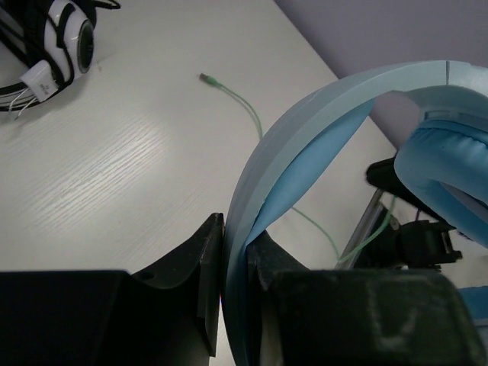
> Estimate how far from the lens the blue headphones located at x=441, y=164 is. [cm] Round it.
14
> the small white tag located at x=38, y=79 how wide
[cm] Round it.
4
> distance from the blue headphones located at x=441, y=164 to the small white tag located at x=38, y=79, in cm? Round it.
40
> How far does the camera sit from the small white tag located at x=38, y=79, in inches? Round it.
13
